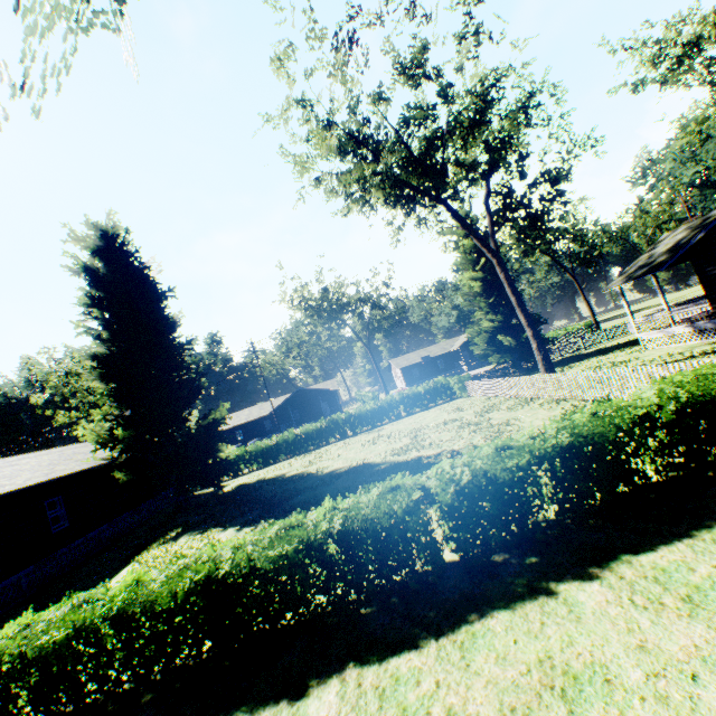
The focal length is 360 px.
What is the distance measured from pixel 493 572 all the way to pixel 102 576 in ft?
52.4

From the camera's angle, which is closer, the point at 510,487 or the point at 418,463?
the point at 510,487

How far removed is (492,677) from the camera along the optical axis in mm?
4328

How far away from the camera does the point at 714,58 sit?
3056cm

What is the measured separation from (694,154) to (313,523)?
347ft

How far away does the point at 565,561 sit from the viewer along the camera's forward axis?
5922 mm

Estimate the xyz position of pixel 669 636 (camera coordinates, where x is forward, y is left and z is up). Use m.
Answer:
(4.08, -3.55, -3.17)

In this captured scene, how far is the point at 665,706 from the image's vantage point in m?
3.42

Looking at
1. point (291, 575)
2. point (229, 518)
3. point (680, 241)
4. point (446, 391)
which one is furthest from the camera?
point (446, 391)

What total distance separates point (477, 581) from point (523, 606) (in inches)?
40.1

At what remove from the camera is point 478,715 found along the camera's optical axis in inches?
155

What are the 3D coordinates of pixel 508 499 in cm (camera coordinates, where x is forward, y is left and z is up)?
(661, -278, -261)

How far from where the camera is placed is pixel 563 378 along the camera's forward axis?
53.4 feet

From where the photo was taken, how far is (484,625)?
5.15m

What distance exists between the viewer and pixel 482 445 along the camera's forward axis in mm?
7469

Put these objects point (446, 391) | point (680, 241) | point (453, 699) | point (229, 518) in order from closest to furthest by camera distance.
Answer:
point (453, 699), point (229, 518), point (680, 241), point (446, 391)

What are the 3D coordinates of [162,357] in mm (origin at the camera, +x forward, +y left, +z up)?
(23797, 12977, 37)

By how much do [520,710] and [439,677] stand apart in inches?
42.2

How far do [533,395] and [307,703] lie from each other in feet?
58.8

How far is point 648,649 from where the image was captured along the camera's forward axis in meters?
4.02

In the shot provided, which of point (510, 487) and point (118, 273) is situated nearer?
point (510, 487)

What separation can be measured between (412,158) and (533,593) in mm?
22304

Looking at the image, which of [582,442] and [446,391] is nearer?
[582,442]
